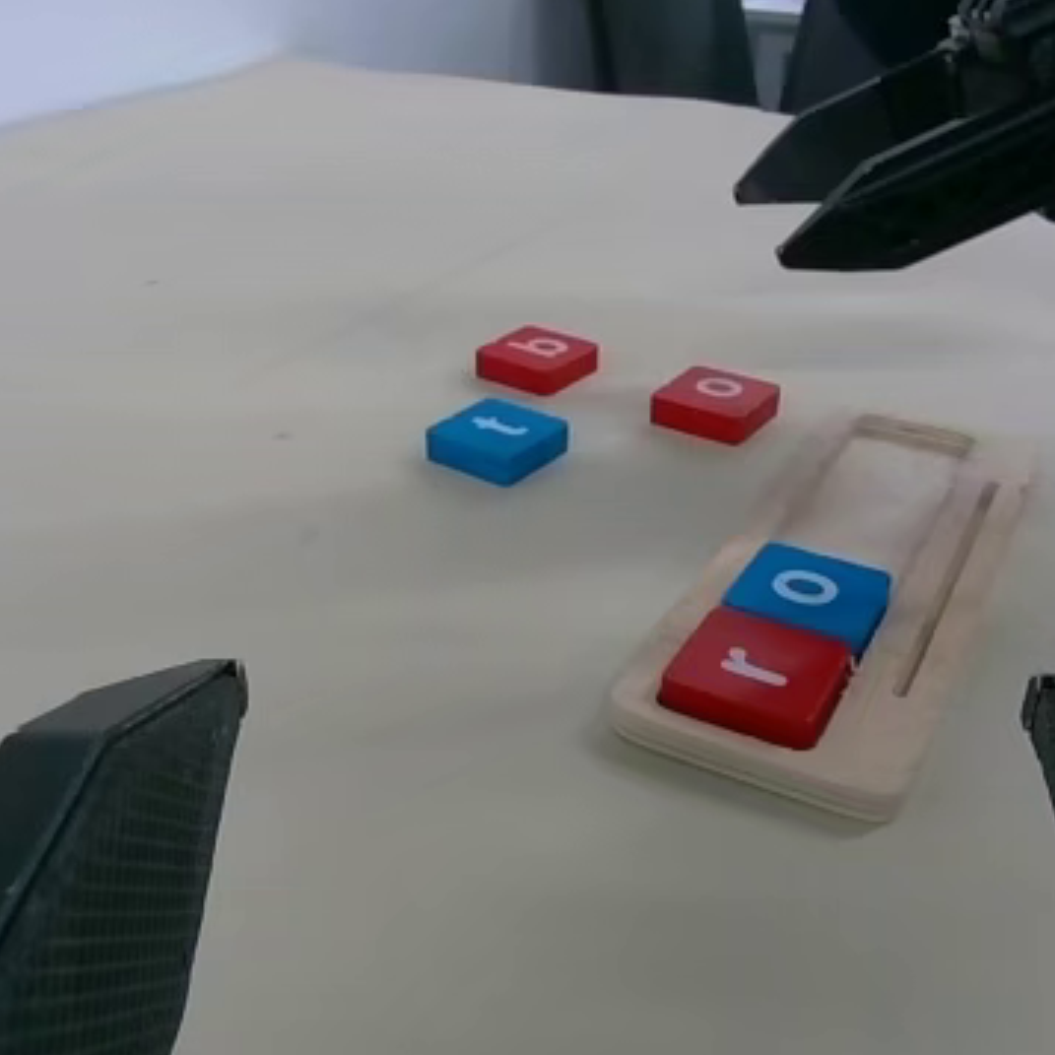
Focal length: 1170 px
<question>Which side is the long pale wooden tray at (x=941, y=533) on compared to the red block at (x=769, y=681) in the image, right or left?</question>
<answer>Right.</answer>
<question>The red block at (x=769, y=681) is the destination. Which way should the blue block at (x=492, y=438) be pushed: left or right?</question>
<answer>Right.</answer>
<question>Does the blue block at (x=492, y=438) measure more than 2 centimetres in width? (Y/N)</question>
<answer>Y.</answer>
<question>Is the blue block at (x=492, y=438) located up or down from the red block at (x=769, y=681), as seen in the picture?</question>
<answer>Up.</answer>
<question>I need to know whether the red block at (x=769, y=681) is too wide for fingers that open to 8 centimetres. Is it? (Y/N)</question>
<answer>N.</answer>
